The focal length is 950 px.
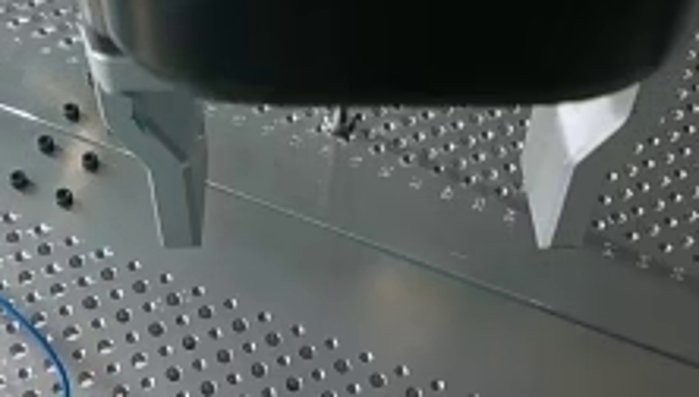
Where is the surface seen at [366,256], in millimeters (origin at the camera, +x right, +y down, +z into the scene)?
(10, 34, 557)

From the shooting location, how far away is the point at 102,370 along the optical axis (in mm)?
496

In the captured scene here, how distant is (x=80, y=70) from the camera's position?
2.028 ft

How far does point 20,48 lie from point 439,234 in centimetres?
30.1

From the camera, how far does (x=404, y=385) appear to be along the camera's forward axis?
512 mm

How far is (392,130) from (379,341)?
0.152m

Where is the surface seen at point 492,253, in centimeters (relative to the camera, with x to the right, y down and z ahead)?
(8.4, 3.2, 56.9)

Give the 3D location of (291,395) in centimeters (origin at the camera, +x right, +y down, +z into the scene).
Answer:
(-3.1, 10.3, 50.1)

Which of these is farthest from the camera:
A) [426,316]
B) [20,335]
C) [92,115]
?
[92,115]

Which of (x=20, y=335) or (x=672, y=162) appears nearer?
(x=20, y=335)

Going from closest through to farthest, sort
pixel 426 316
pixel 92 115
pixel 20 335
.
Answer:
pixel 20 335, pixel 426 316, pixel 92 115

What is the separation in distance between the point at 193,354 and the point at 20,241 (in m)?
0.123

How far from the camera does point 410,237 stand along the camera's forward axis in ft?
1.866

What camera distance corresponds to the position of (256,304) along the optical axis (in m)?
0.532

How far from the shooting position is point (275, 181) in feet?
1.913

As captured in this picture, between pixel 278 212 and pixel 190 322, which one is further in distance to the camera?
pixel 278 212

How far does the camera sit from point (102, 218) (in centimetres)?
55.2

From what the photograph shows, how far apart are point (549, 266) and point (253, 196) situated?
0.587ft

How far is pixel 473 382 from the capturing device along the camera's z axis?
0.518 meters

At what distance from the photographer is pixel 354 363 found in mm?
516

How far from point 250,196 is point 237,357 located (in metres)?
0.107

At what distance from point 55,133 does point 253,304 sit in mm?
171
